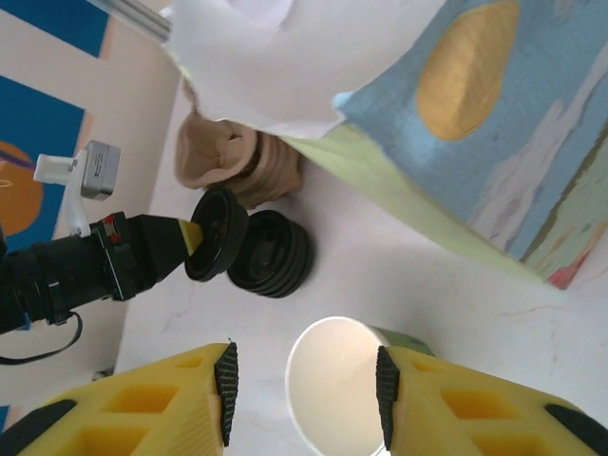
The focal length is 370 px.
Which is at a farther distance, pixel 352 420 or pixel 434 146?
pixel 352 420

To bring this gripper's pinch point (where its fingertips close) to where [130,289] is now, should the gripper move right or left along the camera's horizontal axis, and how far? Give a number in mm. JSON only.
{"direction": "left", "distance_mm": 132}

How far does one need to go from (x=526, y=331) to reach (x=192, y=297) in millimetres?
437

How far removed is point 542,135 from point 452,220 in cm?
4.0

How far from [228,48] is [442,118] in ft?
0.35

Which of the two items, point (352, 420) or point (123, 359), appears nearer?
point (352, 420)

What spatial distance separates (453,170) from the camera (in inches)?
3.98

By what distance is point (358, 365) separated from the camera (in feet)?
1.03

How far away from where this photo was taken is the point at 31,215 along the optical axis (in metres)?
0.64

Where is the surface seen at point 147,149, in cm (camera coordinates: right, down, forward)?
(-33.3, -16.9, 80.2)

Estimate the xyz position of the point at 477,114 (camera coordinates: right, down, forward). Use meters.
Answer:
(0.043, -0.028, 0.092)

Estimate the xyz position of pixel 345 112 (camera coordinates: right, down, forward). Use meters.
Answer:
(0.008, -0.023, 0.073)

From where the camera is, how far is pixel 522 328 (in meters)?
0.27

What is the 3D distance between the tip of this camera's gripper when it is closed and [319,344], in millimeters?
186

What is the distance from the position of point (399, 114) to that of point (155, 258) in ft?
0.93

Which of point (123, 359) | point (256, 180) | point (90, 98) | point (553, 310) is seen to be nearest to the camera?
point (553, 310)

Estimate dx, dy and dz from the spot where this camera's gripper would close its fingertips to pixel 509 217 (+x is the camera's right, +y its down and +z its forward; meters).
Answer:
(0.079, -0.038, 0.049)

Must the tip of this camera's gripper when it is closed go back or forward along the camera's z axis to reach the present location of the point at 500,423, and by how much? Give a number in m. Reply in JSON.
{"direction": "back", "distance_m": 0.035}

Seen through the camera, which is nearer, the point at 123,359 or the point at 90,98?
the point at 123,359

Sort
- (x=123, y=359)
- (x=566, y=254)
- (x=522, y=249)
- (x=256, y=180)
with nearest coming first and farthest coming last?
(x=522, y=249), (x=566, y=254), (x=256, y=180), (x=123, y=359)

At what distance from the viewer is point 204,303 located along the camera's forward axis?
1.749 ft

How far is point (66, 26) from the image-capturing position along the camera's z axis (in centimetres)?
68.4

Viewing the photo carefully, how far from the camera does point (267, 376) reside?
1.387 feet

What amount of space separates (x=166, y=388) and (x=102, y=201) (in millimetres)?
760

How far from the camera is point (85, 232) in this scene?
292mm

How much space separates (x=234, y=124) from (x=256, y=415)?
333mm

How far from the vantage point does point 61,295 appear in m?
0.27
